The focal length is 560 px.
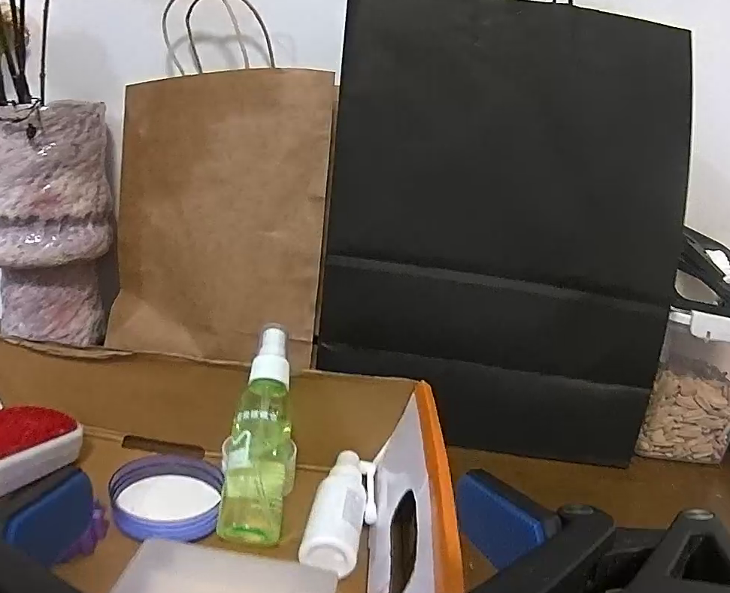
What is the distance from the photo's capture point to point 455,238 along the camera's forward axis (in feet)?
1.245

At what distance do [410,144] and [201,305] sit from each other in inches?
8.49

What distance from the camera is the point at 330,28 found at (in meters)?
0.459

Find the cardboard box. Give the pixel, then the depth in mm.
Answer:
[415, 475], 263 mm

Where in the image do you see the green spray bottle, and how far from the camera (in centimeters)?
(258, 444), 27.5 centimeters

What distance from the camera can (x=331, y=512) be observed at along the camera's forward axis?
10.48 inches

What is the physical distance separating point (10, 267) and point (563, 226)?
0.447 m

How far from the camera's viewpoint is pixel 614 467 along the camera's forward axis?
0.386m

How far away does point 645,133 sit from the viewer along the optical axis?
0.339m

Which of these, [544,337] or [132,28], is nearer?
[544,337]

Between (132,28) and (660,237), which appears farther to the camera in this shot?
(132,28)

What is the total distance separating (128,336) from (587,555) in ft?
1.555

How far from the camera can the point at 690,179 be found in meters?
0.445

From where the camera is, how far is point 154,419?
346mm

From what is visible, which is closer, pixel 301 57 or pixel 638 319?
pixel 638 319

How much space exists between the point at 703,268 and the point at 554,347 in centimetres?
13.4

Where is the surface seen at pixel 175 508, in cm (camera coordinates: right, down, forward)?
(-10.3, 11.7, 28.0)

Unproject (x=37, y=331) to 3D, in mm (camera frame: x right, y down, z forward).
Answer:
(-299, 29, 450)

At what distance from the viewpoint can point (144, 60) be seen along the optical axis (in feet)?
1.596
